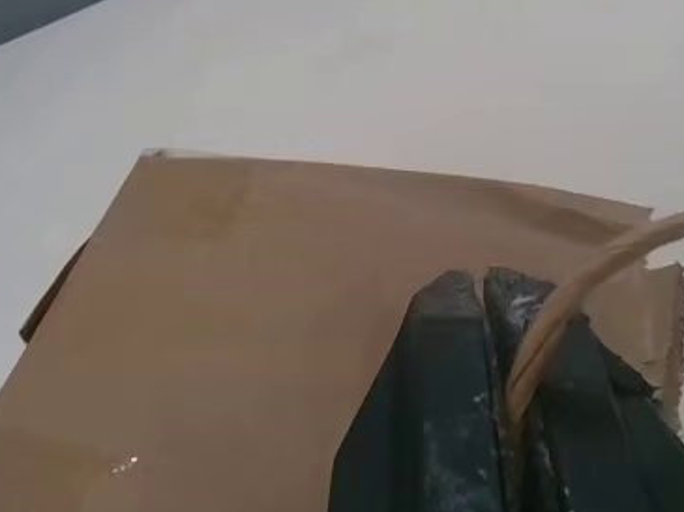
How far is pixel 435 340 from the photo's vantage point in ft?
0.239

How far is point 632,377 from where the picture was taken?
67mm

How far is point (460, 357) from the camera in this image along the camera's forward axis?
0.229 feet

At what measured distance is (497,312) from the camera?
0.076 meters

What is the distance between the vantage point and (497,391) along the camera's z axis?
0.220ft
